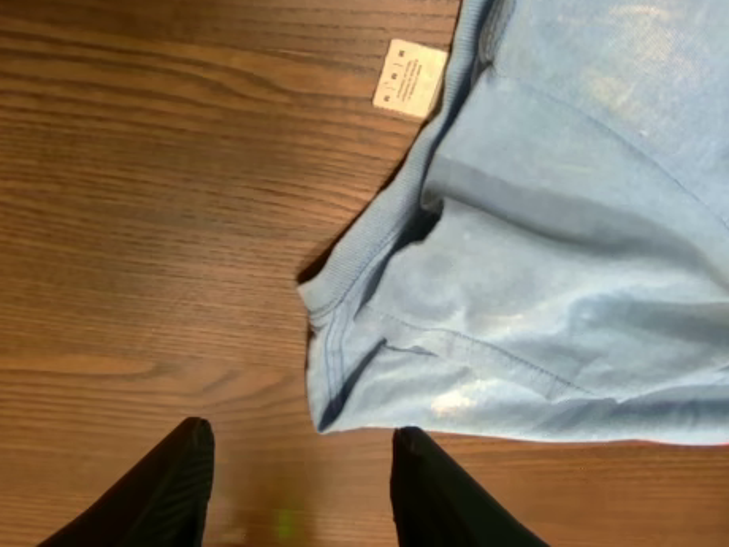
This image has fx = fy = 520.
1. For the small white tag at pixel (416, 62), what's the left/right correction for the gripper?
[a] right 4.3cm
[b] left 4.3cm
[a] right 4.3cm
2. gap between jaw tips and the blue fabric at pixel (580, 311)?
[a] 22.0cm
[b] 11.1cm
[a] 22.0cm
3. How far should the end effector advance along its axis to be level with the small white tag at pixel (416, 62)?
[a] 25.8cm
[b] 46.6cm
[c] 14.2cm
[c] 14.2cm
